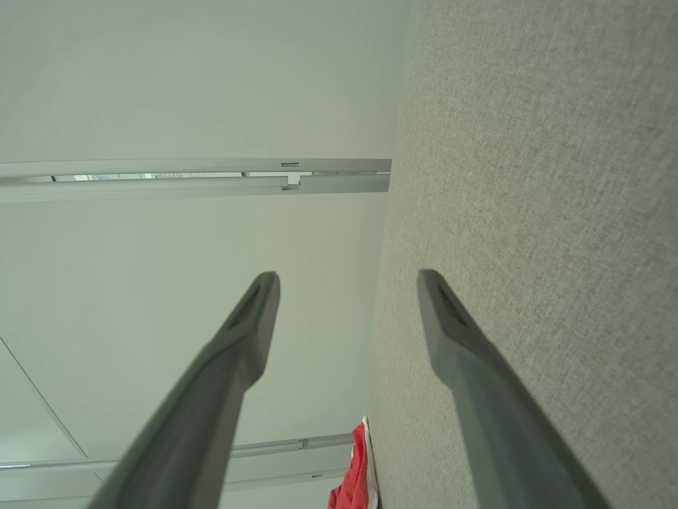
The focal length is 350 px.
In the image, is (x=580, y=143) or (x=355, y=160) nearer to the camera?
(x=580, y=143)

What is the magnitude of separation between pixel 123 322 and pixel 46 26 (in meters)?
0.632

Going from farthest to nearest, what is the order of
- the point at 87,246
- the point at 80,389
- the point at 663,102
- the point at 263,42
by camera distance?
the point at 80,389 → the point at 87,246 → the point at 263,42 → the point at 663,102

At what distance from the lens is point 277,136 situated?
68.1cm

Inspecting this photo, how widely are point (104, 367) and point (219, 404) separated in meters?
1.092

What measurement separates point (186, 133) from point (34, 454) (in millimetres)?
1223

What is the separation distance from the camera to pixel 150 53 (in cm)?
57.7

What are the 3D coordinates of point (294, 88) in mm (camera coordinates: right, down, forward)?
(-82, -308, 640)

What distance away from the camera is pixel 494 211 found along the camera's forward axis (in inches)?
7.77

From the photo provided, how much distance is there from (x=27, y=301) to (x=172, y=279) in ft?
1.146

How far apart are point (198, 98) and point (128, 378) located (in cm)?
79.1

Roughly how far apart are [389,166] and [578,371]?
2.099 feet

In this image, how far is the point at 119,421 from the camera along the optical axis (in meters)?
1.053

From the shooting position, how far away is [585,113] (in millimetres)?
137

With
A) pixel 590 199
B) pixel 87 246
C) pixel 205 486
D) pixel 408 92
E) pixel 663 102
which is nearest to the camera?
pixel 205 486

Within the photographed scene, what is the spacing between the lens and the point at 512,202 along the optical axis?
0.181 meters

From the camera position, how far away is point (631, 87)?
11.8 cm

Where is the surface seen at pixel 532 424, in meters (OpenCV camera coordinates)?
(0.035, 0.031, 0.062)

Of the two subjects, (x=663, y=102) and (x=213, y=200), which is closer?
(x=663, y=102)

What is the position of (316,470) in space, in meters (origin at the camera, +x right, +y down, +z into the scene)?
(-0.084, 0.816, 1.305)

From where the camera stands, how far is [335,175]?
736 mm

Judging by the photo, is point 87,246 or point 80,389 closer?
point 87,246

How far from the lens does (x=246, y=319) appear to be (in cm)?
8.9
